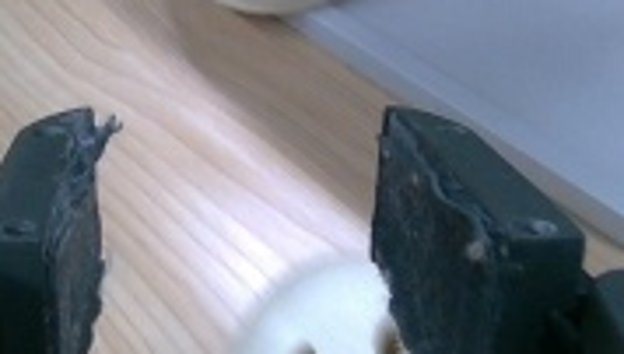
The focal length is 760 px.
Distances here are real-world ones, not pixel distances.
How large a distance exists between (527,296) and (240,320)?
16.0 centimetres

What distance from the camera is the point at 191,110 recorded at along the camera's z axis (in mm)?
272

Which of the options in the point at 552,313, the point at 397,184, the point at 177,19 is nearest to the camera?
the point at 552,313

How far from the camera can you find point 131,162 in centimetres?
26.2

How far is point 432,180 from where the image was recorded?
3.61 inches

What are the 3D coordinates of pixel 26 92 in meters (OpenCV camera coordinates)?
(-0.110, -0.032, 0.280)

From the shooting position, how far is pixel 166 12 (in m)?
0.299

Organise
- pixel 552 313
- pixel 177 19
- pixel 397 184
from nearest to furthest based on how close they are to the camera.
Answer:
pixel 552 313, pixel 397 184, pixel 177 19

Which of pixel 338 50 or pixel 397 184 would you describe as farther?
pixel 338 50

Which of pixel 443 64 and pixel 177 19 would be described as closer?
pixel 443 64

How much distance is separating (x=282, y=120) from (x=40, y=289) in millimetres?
201

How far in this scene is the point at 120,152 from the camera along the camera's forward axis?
0.866 ft

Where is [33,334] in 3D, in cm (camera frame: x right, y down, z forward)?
(-2.7, 1.5, 7.1)

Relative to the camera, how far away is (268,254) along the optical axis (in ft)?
0.793

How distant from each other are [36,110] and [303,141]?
101 mm

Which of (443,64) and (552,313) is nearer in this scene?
(552,313)

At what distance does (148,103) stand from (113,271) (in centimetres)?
6.8

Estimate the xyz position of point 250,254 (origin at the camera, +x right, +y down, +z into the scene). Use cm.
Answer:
(-2.0, 2.4, 24.2)

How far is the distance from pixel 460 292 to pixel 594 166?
6.71 inches

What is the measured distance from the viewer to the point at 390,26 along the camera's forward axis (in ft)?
0.911

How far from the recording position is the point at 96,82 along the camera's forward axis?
0.924ft

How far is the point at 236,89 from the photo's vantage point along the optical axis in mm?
277

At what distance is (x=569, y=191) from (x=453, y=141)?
0.155 metres
